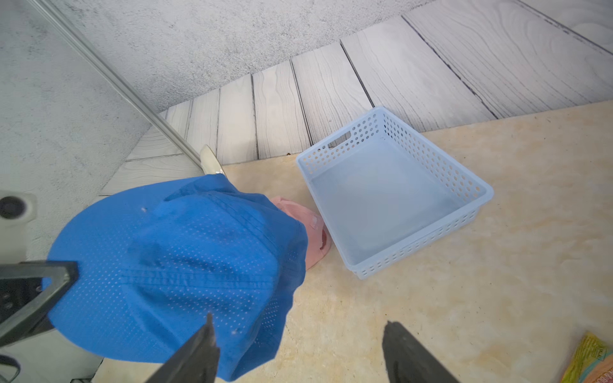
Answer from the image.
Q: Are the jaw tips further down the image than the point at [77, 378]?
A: no
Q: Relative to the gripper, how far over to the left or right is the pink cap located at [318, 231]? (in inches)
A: 1.2 inches right
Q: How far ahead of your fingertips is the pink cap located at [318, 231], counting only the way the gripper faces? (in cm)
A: approx. 31.2 centimetres
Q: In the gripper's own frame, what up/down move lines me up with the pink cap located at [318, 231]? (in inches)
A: 6.3 inches down
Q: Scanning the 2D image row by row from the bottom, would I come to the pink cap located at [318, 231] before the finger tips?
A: no
